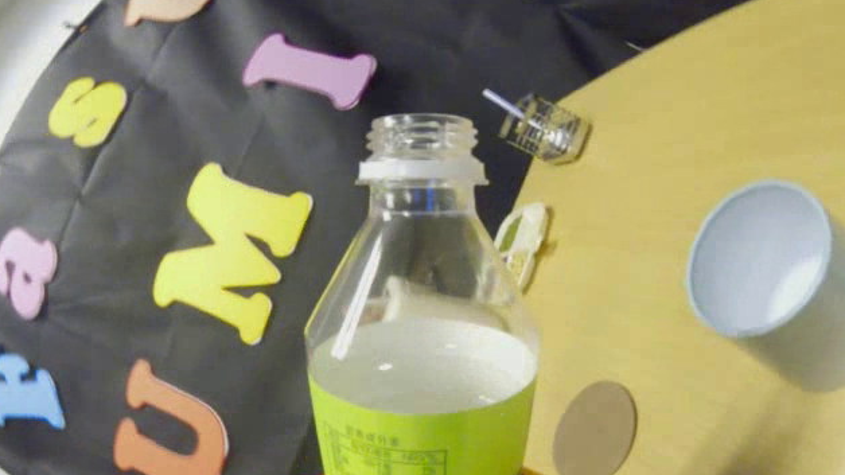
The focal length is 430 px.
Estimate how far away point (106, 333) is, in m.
0.790
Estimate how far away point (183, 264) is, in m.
0.812
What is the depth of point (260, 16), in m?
0.740
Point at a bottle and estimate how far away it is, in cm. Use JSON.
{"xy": [423, 343], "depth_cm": 9.5}
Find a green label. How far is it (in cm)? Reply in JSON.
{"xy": [423, 471], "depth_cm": 9.5}
